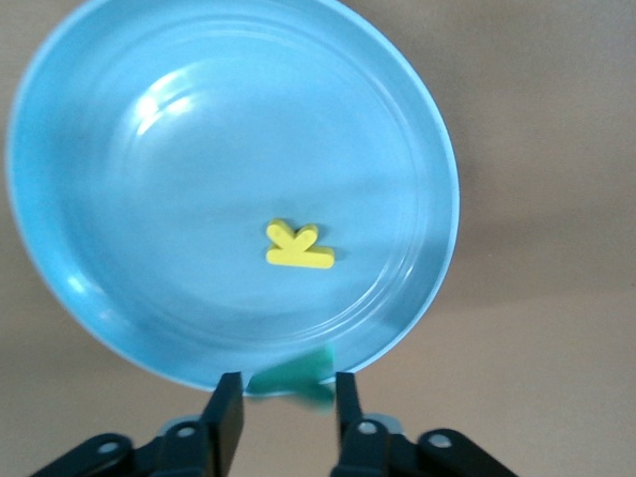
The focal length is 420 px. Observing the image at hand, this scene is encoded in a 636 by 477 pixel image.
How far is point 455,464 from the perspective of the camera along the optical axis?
0.323 ft

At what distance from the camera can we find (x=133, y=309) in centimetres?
21.8

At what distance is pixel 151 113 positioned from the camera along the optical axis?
179 mm

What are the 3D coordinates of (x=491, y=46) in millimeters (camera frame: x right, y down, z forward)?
(71, -79, 170)

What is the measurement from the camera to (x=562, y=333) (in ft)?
0.74

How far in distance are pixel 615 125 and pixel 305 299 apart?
163 mm

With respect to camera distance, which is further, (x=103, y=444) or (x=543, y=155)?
(x=543, y=155)

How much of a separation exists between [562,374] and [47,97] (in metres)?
0.29

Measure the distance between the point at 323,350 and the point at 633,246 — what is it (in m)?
0.16

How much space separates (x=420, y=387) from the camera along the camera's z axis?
246 mm

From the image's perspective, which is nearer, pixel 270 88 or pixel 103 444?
pixel 103 444

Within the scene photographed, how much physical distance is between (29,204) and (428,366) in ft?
0.72

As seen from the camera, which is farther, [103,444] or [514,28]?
[514,28]

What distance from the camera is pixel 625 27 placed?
16.6 centimetres

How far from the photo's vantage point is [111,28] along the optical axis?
158mm

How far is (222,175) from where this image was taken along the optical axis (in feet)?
0.63

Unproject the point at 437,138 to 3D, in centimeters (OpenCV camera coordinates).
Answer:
(4.8, -4.0, 16.7)

